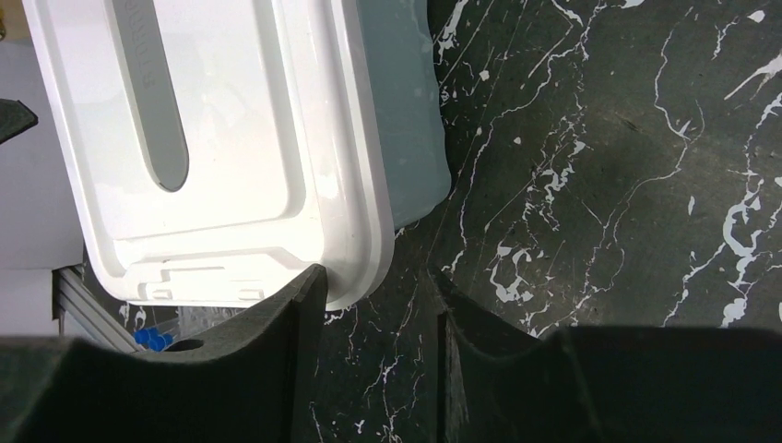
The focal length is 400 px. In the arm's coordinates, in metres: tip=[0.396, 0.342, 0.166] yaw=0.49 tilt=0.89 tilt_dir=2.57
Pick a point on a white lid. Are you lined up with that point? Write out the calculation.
White lid: at (278, 207)
Going straight down, the gripper lands at: (373, 271)
Offset right in the image ≈ -0.037 m
Offset up in the image ≈ 0.024 m
Image right, in the arm's axes = (cos(yaw), sin(yaw)) = (cos(0.49), sin(0.49)) = (0.882, 0.471)
Image up, in the arm's axes = (-sin(yaw), cos(yaw)) = (-0.471, 0.882)
Move = offset right · image right + offset up · image up = -0.037 · (0.882, 0.471) + 0.024 · (-0.471, 0.882) = (-0.044, 0.004) m
Target = tip + move = (0.396, 0.342) + (-0.044, 0.004) = (0.352, 0.346) m
Length of the move = √((-0.044)² + 0.004²) = 0.044 m
Lined up (within 0.02 m)? 0.044 ≥ 0.02, so no
